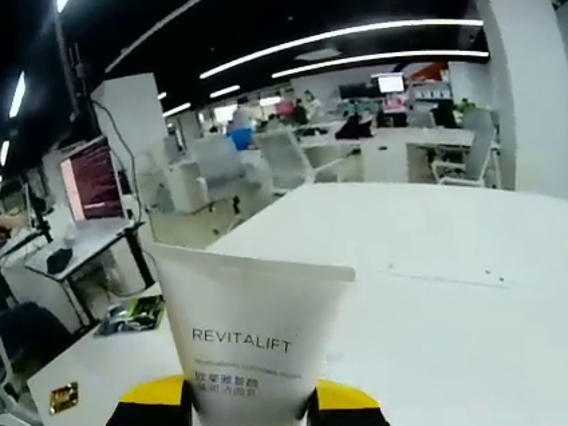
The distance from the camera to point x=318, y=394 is 0.3 ft.
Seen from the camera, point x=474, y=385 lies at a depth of 0.8 ft.
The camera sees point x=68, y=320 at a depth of 4.3 ft.
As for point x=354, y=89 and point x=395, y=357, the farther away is point x=354, y=89.
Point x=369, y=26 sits 12.4 ft from the camera.
